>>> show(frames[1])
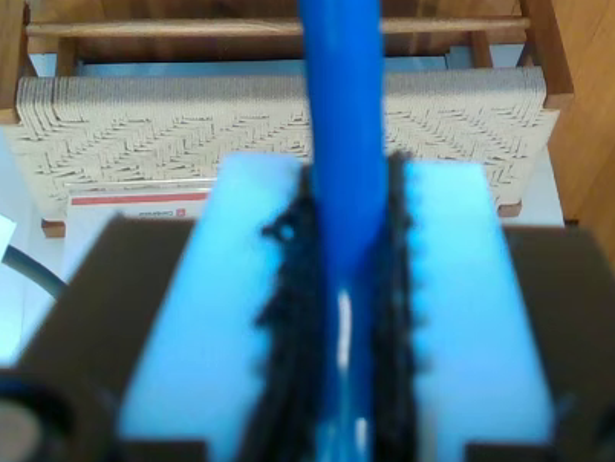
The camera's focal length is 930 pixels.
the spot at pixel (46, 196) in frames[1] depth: 163 centimetres
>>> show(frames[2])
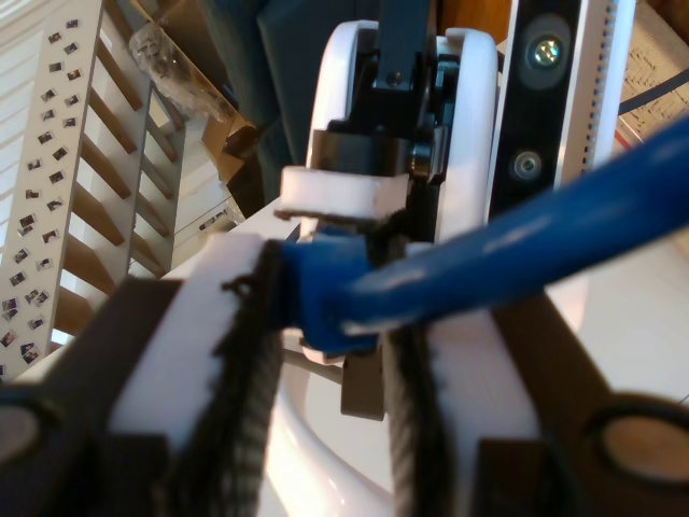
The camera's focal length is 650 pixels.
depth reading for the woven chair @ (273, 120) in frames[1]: 147 centimetres
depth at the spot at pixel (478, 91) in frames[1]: 151 centimetres
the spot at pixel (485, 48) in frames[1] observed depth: 170 centimetres
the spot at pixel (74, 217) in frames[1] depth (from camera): 168 centimetres
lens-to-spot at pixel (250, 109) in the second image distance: 216 centimetres
